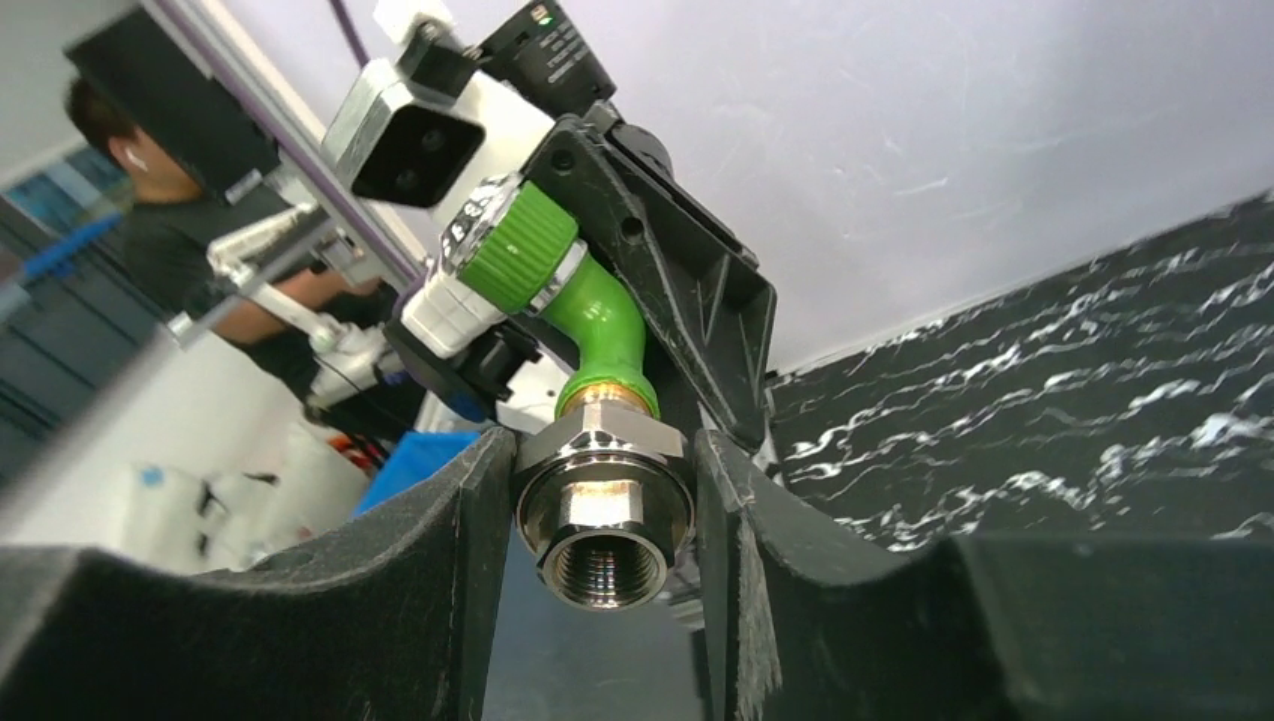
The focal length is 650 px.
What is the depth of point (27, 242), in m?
2.208
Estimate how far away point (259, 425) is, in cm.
240.3
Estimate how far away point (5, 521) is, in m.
1.689
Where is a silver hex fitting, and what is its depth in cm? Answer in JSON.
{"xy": [603, 476], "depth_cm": 13.2}
